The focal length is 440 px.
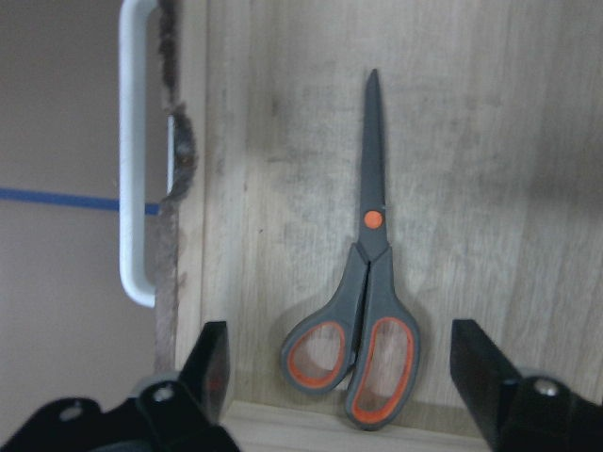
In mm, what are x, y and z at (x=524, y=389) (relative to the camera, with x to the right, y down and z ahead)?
(52, 39, 104)

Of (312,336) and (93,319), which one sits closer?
(312,336)

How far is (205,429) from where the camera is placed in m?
0.090

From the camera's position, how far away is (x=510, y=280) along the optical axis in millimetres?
247

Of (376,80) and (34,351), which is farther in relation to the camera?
(34,351)

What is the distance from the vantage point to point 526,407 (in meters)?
0.099

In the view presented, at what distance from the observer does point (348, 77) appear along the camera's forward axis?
244 mm

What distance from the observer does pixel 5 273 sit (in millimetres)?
363

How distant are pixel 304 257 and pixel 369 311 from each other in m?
0.048

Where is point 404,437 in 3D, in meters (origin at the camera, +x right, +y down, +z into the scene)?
(0.058, 0.124, 0.254)

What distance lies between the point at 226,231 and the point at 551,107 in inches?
7.48

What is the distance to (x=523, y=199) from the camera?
0.795 feet

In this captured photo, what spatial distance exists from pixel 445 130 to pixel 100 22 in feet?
0.942

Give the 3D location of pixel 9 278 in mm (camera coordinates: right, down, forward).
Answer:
(-248, 45, 363)

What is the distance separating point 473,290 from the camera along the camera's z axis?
0.248 metres

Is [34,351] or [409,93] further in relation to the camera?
[34,351]

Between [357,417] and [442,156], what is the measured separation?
15.7 centimetres

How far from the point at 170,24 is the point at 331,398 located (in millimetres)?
217

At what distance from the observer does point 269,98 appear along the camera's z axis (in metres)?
0.247

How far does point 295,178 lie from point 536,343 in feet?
0.549

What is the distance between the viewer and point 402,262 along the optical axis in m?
0.250
